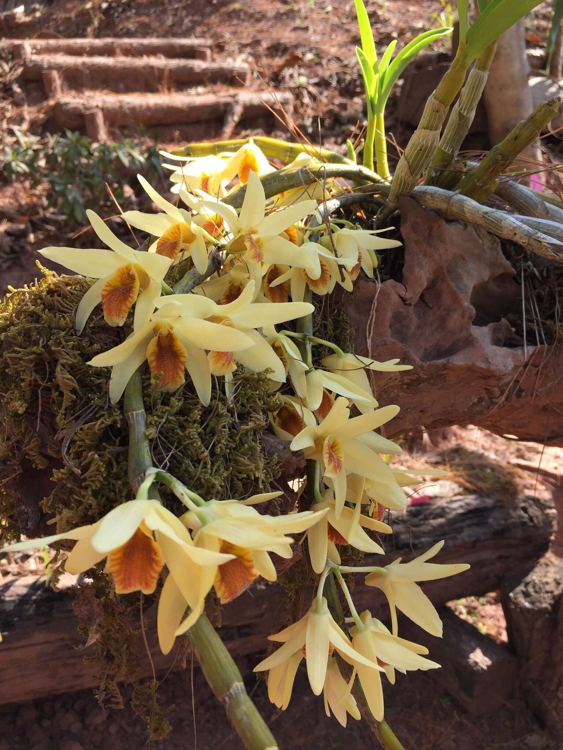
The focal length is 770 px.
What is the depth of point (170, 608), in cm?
29.3
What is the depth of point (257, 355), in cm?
33.9
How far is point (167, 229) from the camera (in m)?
0.369
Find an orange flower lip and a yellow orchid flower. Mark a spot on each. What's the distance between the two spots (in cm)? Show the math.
Orange flower lip: pixel (166, 357), depth: about 33.1 cm
Yellow orchid flower: pixel (173, 349), depth: about 33.0 cm
Offset in the image plane: about 0.5 cm
Depth offset = 33.1 - 33.0 = 0.1 cm
Total distance = sqrt(offset in the image plane^2 + depth offset^2) = sqrt(0.5^2 + 0.1^2) = 0.5 cm
